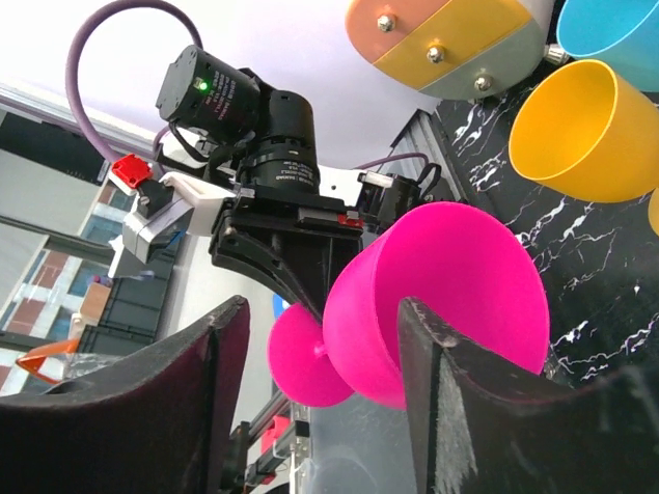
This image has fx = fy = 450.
Drag the pink bowl near [449, 259] horizontally toward the nearest side edge of the frame. Which of its sides is at the front, right or left?
A. right
B. left
-> A.
Would you disagree or agree with calling it a mistake to say the yellow cup near [566, 122] is left of the gripper from the camera's view?
A. disagree
B. agree
-> B.
